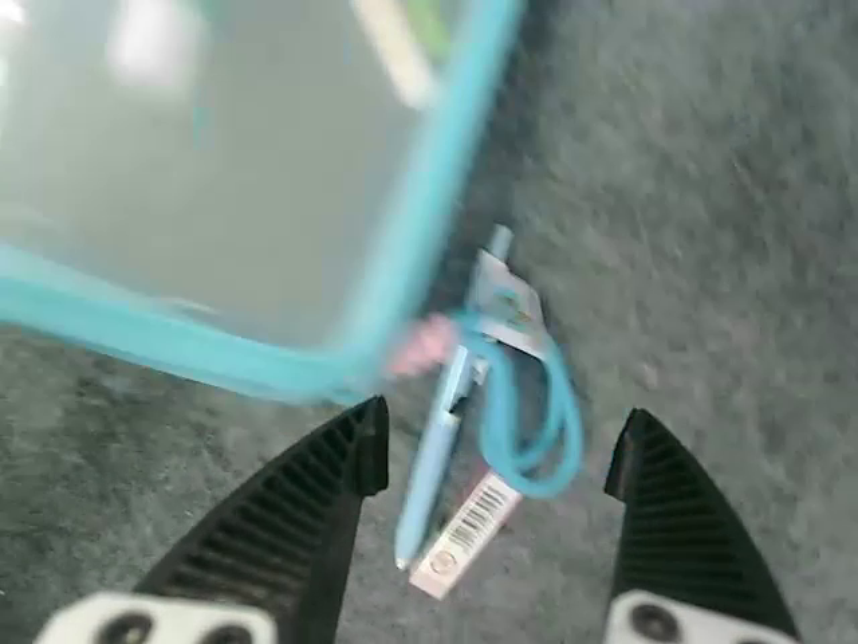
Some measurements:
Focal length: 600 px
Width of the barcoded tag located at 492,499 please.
1.8cm wide.
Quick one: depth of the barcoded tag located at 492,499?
It's 24.1cm away.
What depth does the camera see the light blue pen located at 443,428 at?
Estimated at 23.5cm.
